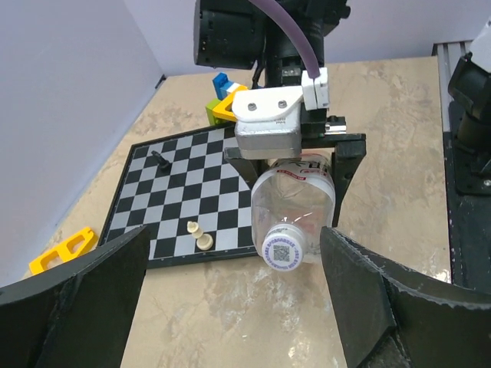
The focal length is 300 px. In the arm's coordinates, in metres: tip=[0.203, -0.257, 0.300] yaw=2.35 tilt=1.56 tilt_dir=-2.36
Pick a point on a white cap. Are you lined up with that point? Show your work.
White cap: at (284, 244)
Spot straight below the gripper: (314, 356)
Error right in the picture ≈ 0.014 m (measured in the arm's xy plane; from this camera angle, the point appears left of the landing spot)
Error up in the picture ≈ 0.024 m
Picture right, in the arm's axes = (cos(yaw), sin(yaw)) = (cos(2.35), sin(2.35)) = (-0.703, 0.711)
Picture up, in the arm's axes = (-sin(yaw), cos(yaw)) = (-0.711, -0.703)
Move = error right * picture right + error up * picture up = 0.014 * (-0.703, 0.711) + 0.024 * (-0.711, -0.703) = (-0.027, -0.007) m
Goal = tip + move = (0.203, -0.257) + (-0.027, -0.007) = (0.176, -0.264) m
Length of the move = sqrt((-0.027)^2 + (-0.007)^2) = 0.028 m
Lined up (within 0.02 m)? 0.028 >= 0.02, so no
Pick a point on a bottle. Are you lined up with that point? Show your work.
Bottle: at (294, 195)
Spot straight below the gripper: (314, 356)
Error right in the picture ≈ 0.024 m (measured in the arm's xy plane; from this camera angle, the point appears left of the landing spot)
Error up in the picture ≈ 0.078 m
Picture right, in the arm's axes = (cos(yaw), sin(yaw)) = (cos(2.35), sin(2.35)) = (-0.703, 0.711)
Picture up, in the arm's axes = (-sin(yaw), cos(yaw)) = (-0.711, -0.703)
Move = error right * picture right + error up * picture up = 0.024 * (-0.703, 0.711) + 0.078 * (-0.711, -0.703) = (-0.072, -0.038) m
Goal = tip + move = (0.203, -0.257) + (-0.072, -0.038) = (0.131, -0.295) m
Length of the move = sqrt((-0.072)^2 + (-0.038)^2) = 0.081 m
Lined up (within 0.02 m)? 0.081 >= 0.02, so no
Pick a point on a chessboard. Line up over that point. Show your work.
Chessboard: at (202, 189)
Spot straight below the gripper: (314, 356)
Error right in the picture ≈ -0.159 m
Error up in the picture ≈ 0.273 m
Picture right, in the arm's axes = (cos(yaw), sin(yaw)) = (cos(2.35), sin(2.35)) = (-0.703, 0.711)
Picture up, in the arm's axes = (-sin(yaw), cos(yaw)) = (-0.711, -0.703)
Move = error right * picture right + error up * picture up = -0.159 * (-0.703, 0.711) + 0.273 * (-0.711, -0.703) = (-0.082, -0.305) m
Goal = tip + move = (0.203, -0.257) + (-0.082, -0.305) = (0.121, -0.562) m
Length of the move = sqrt((-0.082)^2 + (-0.305)^2) = 0.316 m
Lined up to begin with (within 0.02 m)? 0.316 >= 0.02, so no
